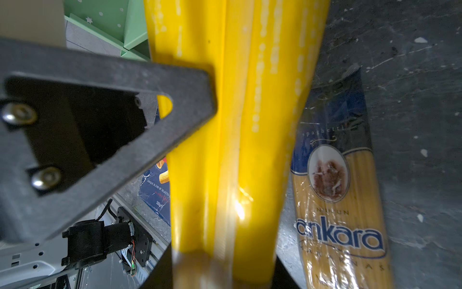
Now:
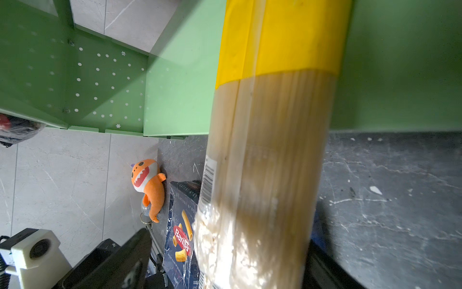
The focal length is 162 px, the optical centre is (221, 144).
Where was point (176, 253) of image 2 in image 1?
[160, 175]
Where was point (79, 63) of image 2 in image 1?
out of view
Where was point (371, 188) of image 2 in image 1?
[416, 40]
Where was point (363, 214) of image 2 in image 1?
[405, 67]
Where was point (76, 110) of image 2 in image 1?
out of view
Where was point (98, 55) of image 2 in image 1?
out of view
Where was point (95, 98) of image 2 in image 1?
out of view
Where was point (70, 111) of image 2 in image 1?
out of view
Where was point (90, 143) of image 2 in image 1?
hidden
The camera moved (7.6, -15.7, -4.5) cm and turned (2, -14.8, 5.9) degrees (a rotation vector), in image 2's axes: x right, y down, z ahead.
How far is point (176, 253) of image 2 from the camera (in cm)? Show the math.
In image 1: (160, 175)
Lens distortion: small, but non-square pixels can throw off triangulation
Depth by eye ≈ 36.4 cm
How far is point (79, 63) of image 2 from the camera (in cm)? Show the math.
In image 1: out of view, so can't triangulate
Depth by eye ≈ 33.7 cm
